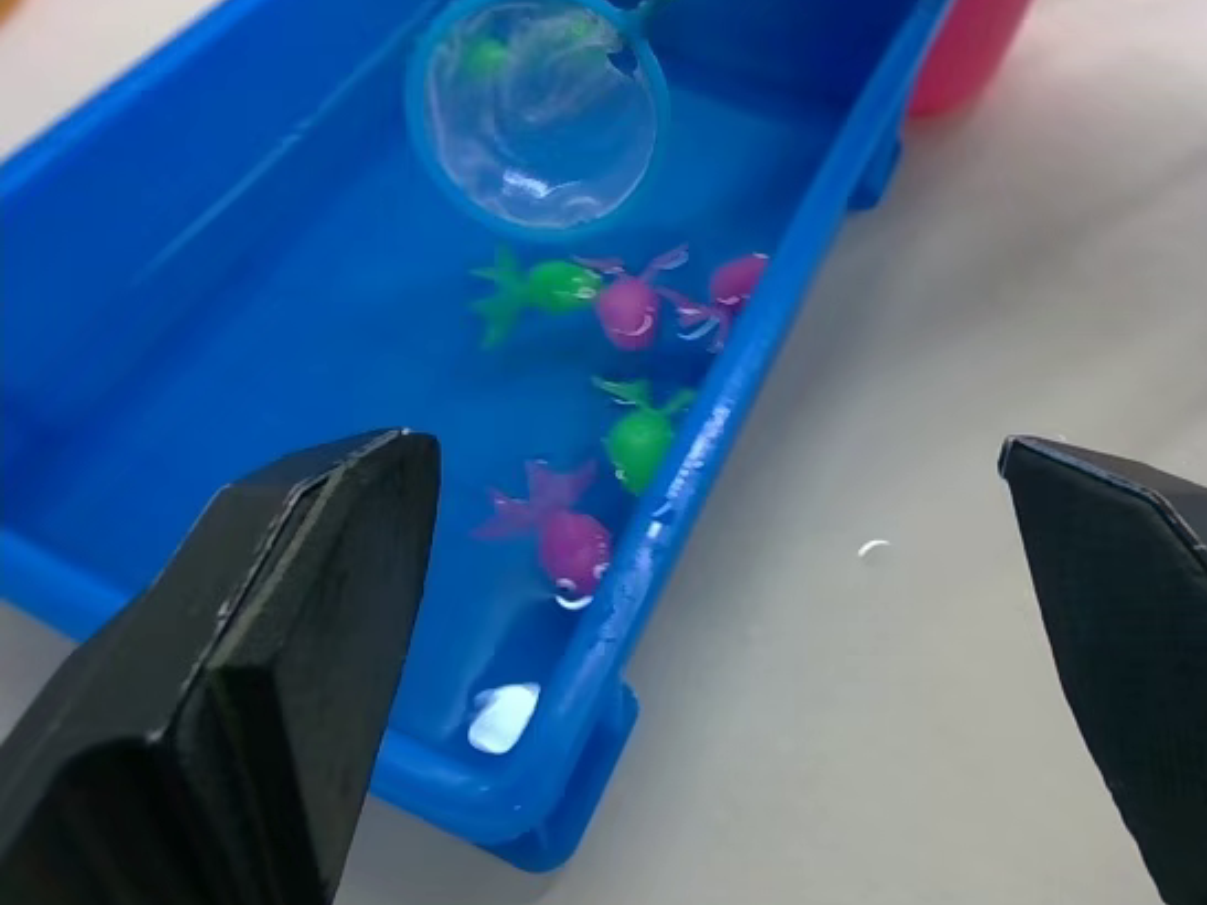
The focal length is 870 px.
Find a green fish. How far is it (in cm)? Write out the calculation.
Location: (557, 285)
Endpoints: (472, 306), (574, 263)
Apparent size = √((574 − 472)² + (306 − 263)²) = 111 px
True size ≈ 3.1 cm
Depth = focal length × true size ÷ apparent size = 870 × 3.1 ÷ 111 = 24.3 cm
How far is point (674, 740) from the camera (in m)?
0.192
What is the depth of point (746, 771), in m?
0.191
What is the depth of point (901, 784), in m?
0.190
